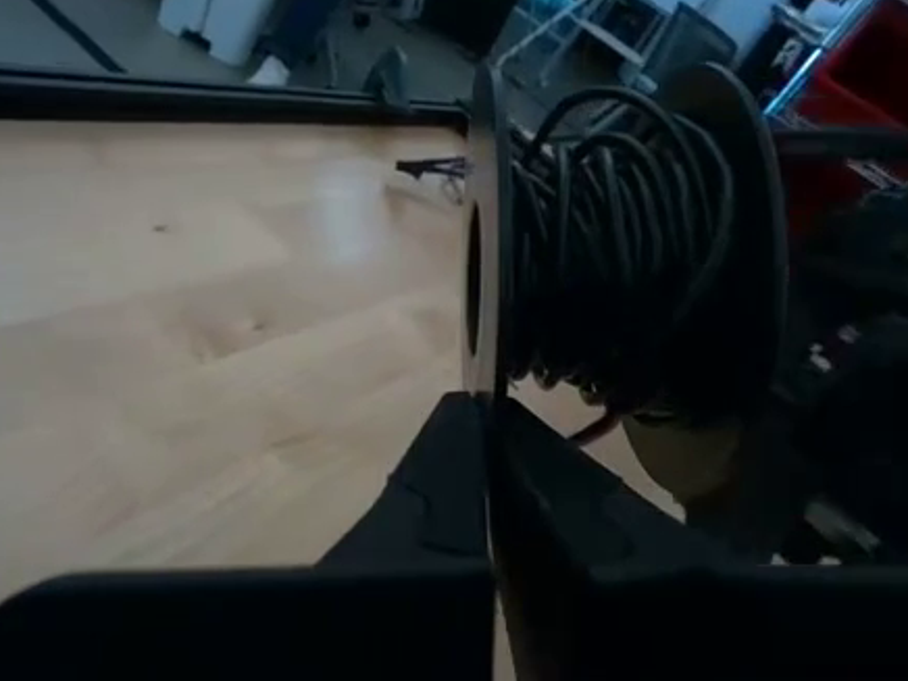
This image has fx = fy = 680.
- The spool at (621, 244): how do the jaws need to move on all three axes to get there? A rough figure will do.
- right: 2 cm, up: 3 cm, forward: 1 cm
